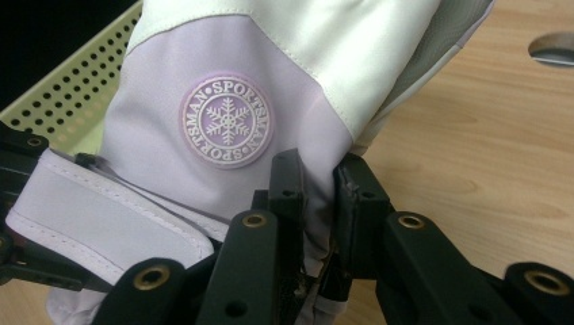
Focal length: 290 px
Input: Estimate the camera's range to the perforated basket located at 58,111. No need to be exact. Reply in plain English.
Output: About 368 millimetres.
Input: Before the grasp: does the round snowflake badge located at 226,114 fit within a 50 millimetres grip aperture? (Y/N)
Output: Y
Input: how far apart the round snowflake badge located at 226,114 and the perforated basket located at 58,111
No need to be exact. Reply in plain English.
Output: approx 388 millimetres
